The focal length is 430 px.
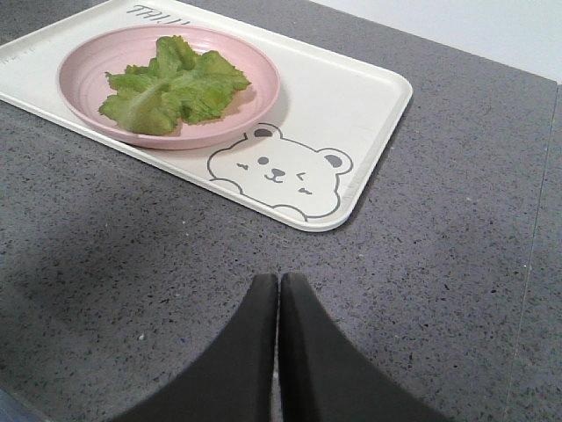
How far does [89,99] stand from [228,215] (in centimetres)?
17.9

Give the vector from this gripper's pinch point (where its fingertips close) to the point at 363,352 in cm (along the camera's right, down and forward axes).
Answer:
(5.1, 6.8, 15.1)

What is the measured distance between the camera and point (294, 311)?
3.73 inches

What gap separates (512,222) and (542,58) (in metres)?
0.313

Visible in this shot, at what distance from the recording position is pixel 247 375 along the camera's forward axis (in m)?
0.071

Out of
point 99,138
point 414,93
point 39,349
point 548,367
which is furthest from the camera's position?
point 414,93

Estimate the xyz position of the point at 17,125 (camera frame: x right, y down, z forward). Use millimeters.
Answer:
(-224, -59, 377)

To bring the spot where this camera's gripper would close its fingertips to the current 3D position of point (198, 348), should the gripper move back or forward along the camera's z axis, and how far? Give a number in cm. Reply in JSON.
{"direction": "forward", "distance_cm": 13.8}

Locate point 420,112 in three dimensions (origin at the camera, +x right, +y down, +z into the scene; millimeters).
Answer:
(153, -89, 483)

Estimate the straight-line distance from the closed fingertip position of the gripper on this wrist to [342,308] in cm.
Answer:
18.2

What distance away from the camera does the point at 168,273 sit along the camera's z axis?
0.292 metres

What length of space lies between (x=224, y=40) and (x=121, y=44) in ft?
0.350

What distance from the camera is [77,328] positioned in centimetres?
25.8

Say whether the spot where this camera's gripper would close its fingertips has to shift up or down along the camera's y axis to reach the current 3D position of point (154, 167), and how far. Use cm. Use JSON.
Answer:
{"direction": "up", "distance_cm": 5.2}

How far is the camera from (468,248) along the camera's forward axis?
34.8 cm

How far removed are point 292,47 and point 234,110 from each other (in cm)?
16.5

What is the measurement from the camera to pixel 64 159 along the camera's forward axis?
355mm

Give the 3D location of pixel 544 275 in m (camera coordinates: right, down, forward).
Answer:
(0.202, 0.062, 0.338)

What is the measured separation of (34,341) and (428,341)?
23.7 cm

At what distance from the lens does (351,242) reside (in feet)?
1.099

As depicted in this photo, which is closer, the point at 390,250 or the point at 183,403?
the point at 183,403

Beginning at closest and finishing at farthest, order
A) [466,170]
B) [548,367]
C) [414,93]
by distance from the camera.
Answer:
1. [548,367]
2. [466,170]
3. [414,93]

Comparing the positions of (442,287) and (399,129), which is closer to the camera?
(442,287)

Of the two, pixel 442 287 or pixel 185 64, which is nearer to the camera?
pixel 442 287

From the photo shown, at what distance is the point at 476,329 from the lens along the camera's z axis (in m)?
0.295

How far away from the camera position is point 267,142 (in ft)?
1.322

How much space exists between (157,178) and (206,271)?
3.88 inches
